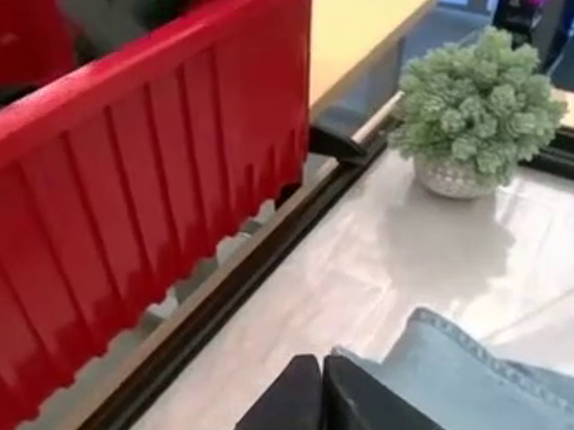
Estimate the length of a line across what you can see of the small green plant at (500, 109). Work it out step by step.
Physical span ~ 14.0 cm
Opposite edges: (402, 77), (555, 127)
Span in the image = sqrt((555 - 402)**2 + (127 - 77)**2) = 161 px
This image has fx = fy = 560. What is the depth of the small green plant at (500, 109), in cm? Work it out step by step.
Depth = focal length * physical span / span in the image = 560 * 14.0 / 161 = 48.7 cm
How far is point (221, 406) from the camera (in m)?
0.410
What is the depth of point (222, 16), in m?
0.336
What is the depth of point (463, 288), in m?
0.485
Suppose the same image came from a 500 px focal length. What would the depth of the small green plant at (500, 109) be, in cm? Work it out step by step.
Depth = focal length * physical span / span in the image = 500 * 14.0 / 161 = 43.5 cm
